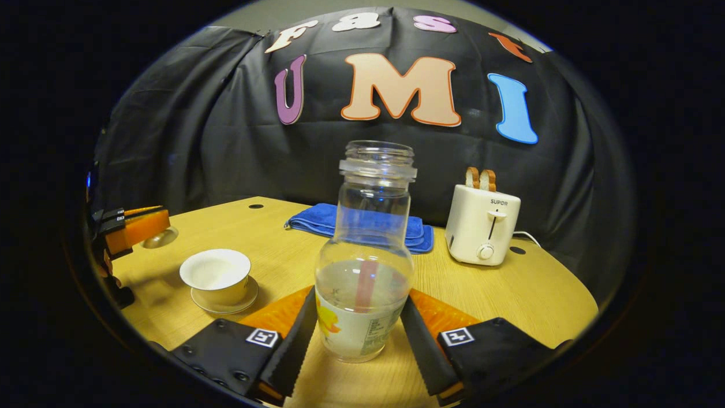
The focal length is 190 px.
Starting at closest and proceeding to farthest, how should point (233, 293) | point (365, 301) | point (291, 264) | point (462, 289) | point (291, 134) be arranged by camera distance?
point (365, 301) < point (233, 293) < point (462, 289) < point (291, 264) < point (291, 134)

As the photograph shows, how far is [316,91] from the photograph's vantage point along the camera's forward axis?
1.807 ft

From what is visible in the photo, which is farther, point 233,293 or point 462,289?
point 462,289

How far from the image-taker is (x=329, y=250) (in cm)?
9.9

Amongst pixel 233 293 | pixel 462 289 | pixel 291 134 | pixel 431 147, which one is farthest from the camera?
pixel 291 134

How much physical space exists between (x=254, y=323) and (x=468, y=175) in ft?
1.578

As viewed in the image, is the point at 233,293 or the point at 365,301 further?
the point at 233,293

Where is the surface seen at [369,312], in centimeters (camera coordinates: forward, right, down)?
(8.6, 0.4, 6.9)

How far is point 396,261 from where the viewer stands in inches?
3.77

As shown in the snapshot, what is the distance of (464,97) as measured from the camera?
0.413 metres

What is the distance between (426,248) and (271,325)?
353 millimetres

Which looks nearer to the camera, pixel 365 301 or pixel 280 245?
pixel 365 301

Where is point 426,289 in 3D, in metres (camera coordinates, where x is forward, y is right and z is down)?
(0.234, 0.095, 0.143)

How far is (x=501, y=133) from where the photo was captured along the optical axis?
1.322ft

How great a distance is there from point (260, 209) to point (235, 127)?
0.577 meters

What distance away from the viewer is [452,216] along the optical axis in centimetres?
40.5

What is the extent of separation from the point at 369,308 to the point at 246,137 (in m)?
0.939

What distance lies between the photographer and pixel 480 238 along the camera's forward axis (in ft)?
0.942

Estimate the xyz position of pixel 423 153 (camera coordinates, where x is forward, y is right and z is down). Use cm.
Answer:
(50.6, 18.0, -17.0)

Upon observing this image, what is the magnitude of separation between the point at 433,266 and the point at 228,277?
323mm

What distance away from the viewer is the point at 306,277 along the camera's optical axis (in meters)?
0.243

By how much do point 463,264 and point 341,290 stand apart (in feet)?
1.054

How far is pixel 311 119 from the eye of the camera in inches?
23.06
